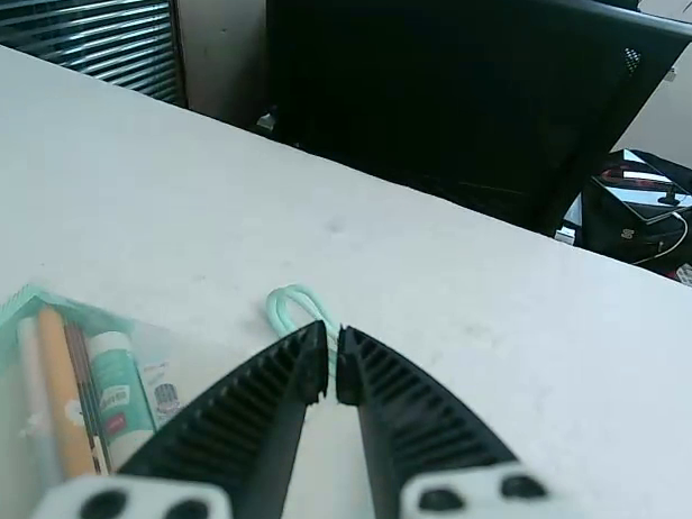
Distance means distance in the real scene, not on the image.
For the log: distance between the spot at (9, 92) and the spot at (203, 339)? 34.5 cm.
Estimate the camera's range to the spot at (7, 54). 53.0 cm.
What is the distance between the camera and the spot at (129, 303)? 30.9 cm.
What's farther from the viewpoint: the spot at (9, 92) or the spot at (369, 102)? The spot at (369, 102).
For this photo, is the spot at (203, 339) or the spot at (175, 62) closer to the camera? The spot at (203, 339).
Estimate the distance between the camera and the spot at (2, 413). 24.0 cm.
Length of the straight line joining the spot at (129, 303) and the spot at (369, 102)? 50.1 cm.
